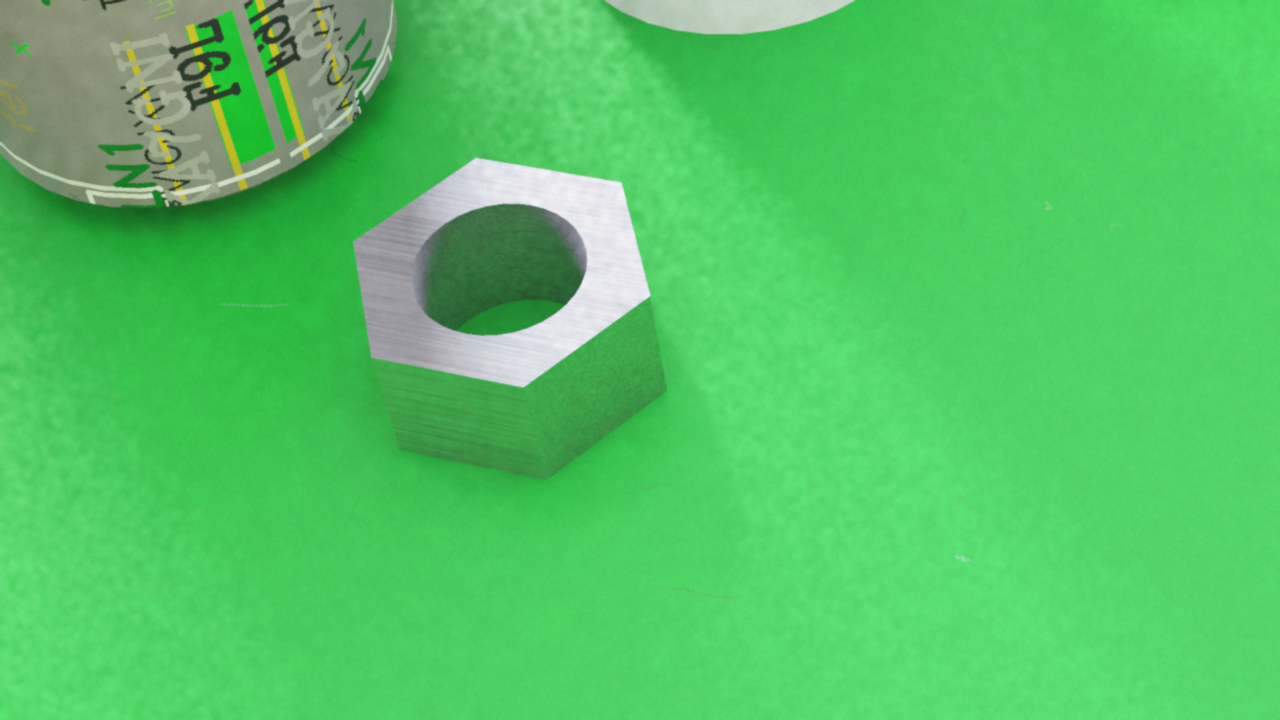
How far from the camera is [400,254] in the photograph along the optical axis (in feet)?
1.248

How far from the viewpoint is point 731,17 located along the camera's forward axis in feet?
1.406

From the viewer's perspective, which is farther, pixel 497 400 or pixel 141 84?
pixel 141 84

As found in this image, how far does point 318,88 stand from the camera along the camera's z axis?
0.410m

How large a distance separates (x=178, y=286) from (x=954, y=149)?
0.387ft

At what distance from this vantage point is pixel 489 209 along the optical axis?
0.385 meters

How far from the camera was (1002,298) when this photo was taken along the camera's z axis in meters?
0.389

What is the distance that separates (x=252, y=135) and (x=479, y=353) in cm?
6.3

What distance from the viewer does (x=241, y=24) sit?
0.393 m

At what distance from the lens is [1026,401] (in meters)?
0.376

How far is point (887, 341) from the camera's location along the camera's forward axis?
386 mm

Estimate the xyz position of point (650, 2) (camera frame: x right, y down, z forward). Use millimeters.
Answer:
(2, -56, 432)

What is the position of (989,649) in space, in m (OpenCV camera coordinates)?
(0.045, 0.037, 0.350)

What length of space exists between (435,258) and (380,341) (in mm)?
20

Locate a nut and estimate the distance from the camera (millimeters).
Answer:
[489, 264], 393 millimeters

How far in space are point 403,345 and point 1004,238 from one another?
9.0 cm

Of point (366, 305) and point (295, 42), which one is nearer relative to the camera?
point (366, 305)

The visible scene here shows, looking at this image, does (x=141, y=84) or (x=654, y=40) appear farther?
(x=654, y=40)
